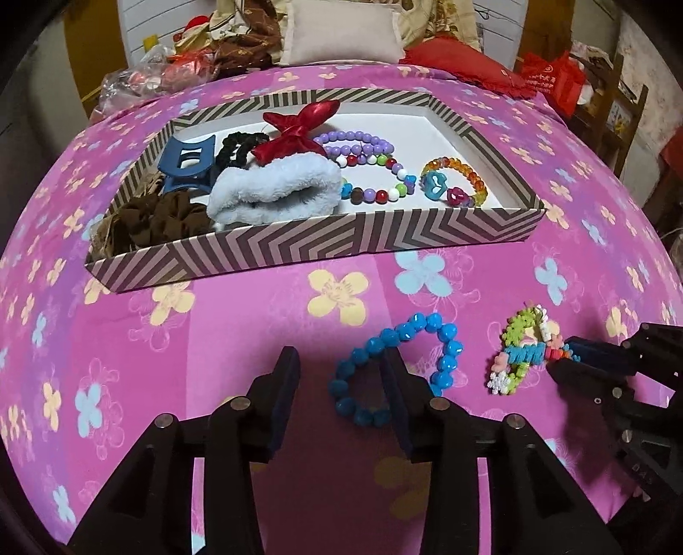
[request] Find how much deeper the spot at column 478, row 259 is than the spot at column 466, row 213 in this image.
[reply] 28 millimetres
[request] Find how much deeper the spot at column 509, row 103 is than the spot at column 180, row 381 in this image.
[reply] 309 millimetres
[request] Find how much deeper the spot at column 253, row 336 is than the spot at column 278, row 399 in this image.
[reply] 52 millimetres
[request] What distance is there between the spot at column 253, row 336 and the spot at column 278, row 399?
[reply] 60 millimetres
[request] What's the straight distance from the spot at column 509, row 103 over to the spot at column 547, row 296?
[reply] 599 millimetres
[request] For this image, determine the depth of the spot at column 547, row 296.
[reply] 150 millimetres
